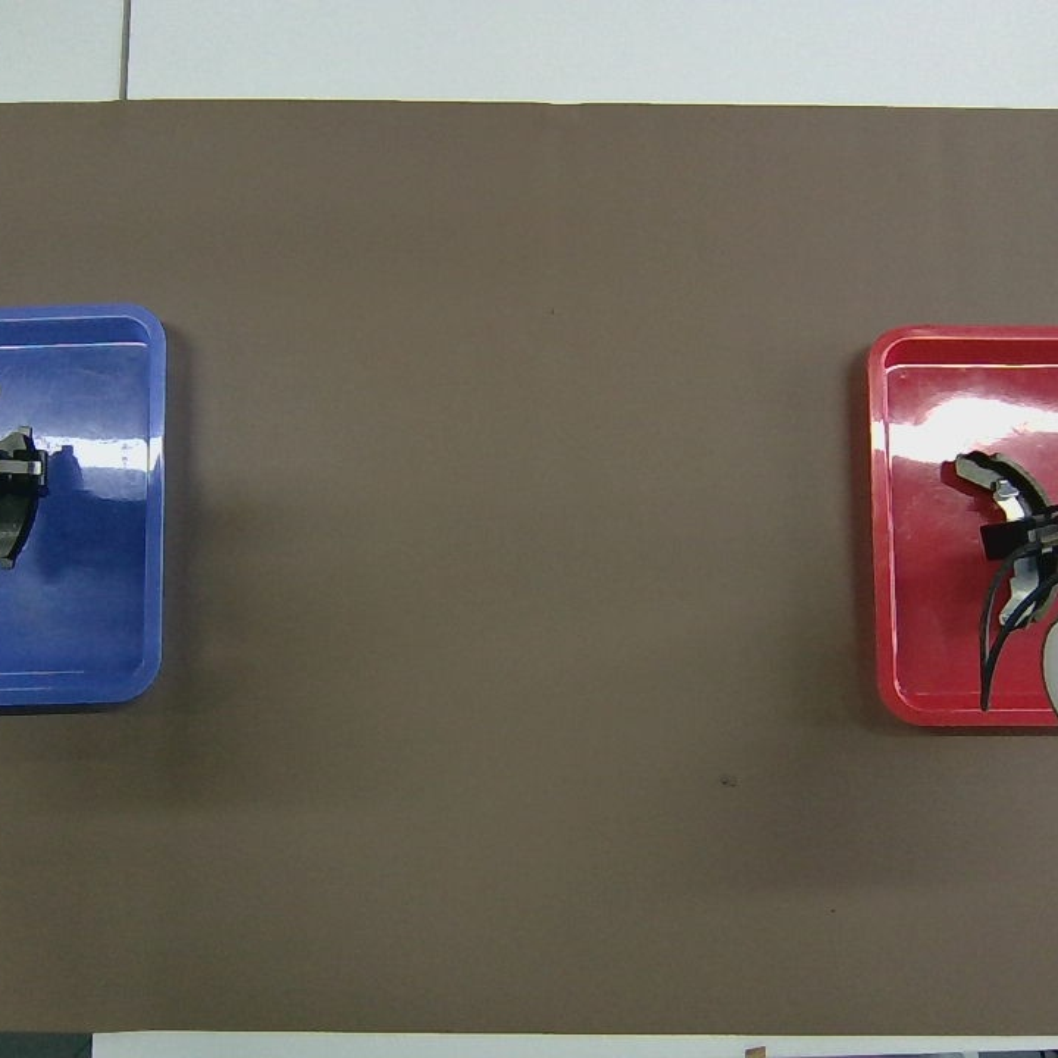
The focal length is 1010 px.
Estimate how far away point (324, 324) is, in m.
0.88
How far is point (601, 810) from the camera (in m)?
0.84
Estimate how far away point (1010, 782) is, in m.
0.83
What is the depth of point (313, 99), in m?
0.90
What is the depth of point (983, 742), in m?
0.84
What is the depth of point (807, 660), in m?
0.84
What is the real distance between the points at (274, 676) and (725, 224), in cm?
55.3
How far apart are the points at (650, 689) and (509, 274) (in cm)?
38.1
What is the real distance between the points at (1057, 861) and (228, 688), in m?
0.70
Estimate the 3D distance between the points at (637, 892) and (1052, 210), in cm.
69.1
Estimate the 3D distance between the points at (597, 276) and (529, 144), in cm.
13.6
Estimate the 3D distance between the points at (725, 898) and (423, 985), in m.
0.25
